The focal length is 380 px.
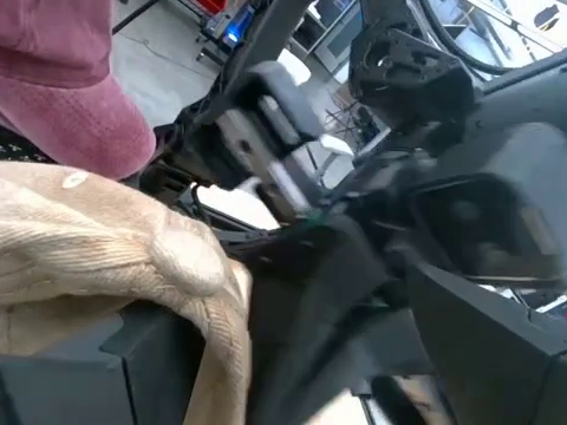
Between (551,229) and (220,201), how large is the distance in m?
0.544

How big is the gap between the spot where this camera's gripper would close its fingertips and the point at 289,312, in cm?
2.9

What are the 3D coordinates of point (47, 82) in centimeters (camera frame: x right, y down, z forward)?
(-14.8, -8.2, 23.7)

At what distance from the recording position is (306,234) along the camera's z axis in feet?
0.458

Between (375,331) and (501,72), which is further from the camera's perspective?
(501,72)

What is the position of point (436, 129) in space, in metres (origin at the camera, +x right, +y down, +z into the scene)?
(0.083, -0.045, 0.209)

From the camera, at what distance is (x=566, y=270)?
0.404ft

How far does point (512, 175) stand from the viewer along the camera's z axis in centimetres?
12.2

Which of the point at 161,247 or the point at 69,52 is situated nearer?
the point at 161,247

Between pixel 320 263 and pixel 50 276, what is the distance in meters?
0.085

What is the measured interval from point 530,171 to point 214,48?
13.401ft

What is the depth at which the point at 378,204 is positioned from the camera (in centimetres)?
15.2

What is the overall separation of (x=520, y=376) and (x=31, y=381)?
2.87 inches

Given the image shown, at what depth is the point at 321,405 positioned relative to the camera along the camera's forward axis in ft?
0.386

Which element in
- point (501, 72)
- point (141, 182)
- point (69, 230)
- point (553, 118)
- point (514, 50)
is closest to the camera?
point (69, 230)

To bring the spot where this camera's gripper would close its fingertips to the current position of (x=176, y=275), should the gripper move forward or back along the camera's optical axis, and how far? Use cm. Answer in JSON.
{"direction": "back", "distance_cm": 3.0}

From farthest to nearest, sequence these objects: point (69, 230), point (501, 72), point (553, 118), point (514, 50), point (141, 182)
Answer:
point (514, 50) → point (141, 182) → point (501, 72) → point (553, 118) → point (69, 230)

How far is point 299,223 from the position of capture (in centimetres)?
15.0

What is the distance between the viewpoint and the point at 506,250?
0.134 metres

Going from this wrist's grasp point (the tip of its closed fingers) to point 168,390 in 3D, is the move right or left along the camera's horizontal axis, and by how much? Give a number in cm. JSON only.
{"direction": "left", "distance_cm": 3.2}

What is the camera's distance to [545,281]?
0.129 m

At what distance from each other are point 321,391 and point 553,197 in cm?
9.6

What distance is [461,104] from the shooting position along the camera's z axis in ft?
0.677

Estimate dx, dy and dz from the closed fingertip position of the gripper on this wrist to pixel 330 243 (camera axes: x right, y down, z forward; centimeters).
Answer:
(0.7, -0.9, 2.5)

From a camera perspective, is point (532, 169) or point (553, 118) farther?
point (553, 118)

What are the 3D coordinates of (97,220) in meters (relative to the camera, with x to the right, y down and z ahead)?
(-0.041, 0.002, 0.083)

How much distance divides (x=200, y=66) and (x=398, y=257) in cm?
365.9
